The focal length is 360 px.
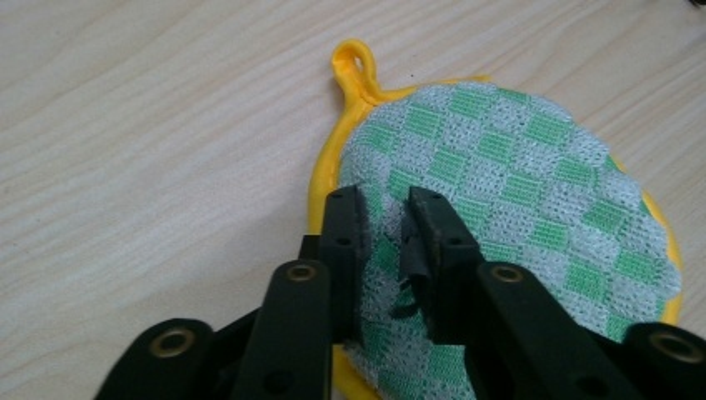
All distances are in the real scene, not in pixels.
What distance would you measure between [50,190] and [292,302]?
0.380 feet

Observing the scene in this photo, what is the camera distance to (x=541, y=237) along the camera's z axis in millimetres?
92

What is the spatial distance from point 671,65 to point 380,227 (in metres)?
0.174

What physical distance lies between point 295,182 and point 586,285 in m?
0.095

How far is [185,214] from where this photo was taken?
0.127 meters

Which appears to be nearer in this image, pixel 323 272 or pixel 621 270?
pixel 323 272

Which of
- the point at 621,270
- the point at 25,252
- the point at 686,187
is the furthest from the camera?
the point at 686,187

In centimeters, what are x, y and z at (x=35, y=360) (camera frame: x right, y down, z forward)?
(-9.7, 4.9, 11.0)

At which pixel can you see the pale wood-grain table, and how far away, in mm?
(150, 125), 135 mm

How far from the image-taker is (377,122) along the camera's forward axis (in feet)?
0.347

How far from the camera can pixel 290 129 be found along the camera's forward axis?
139mm

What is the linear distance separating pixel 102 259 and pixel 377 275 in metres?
0.095

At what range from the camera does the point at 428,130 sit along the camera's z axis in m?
0.101

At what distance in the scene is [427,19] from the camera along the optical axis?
16.0cm

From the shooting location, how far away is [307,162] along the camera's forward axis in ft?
0.447

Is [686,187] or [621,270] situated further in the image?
[686,187]

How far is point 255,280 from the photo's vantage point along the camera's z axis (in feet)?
0.403

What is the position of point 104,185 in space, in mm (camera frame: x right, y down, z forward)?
(-88, -5, 127)
